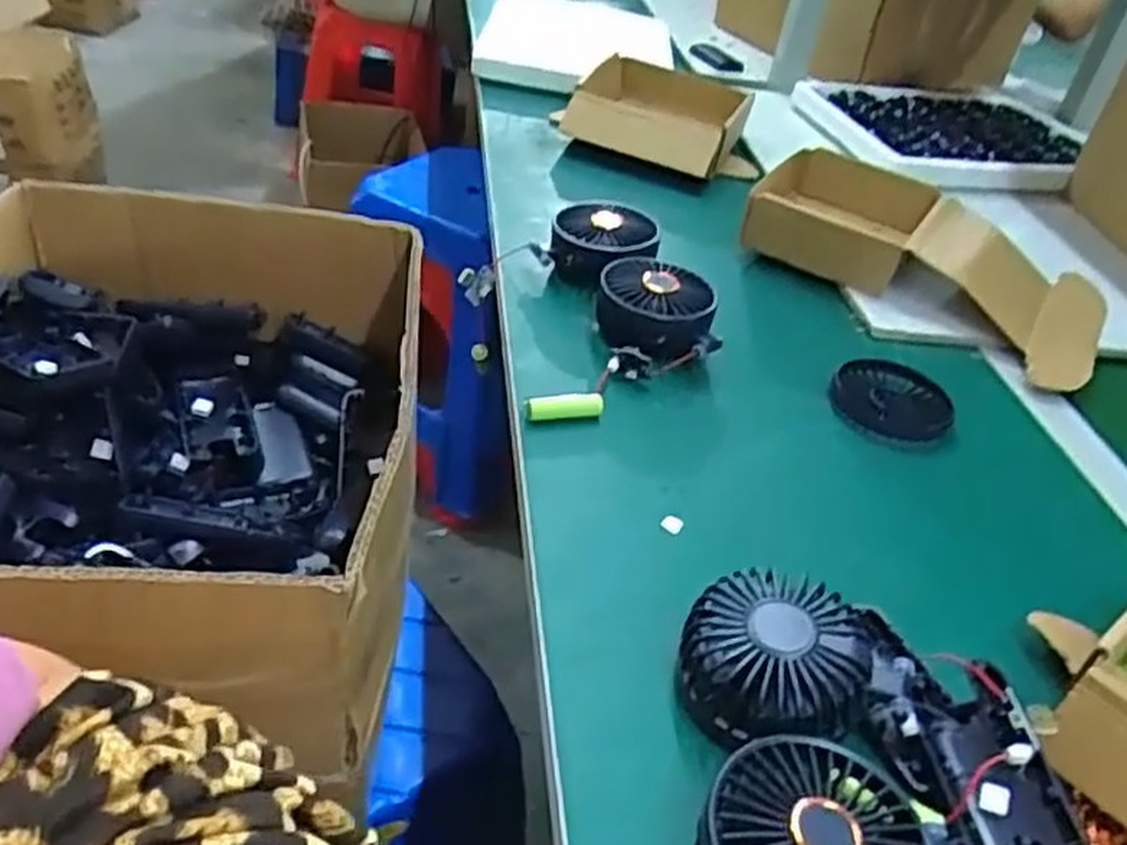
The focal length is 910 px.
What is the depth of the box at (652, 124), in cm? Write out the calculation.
Endpoints: (575, 87), (737, 140)
Physical span ≈ 19.2 cm
Span in the image = √((737 − 575)² + (140 − 87)²) = 170 px
Distance = focal length × physical span / span in the image = 910 × 19.2 / 170 = 102.8 cm
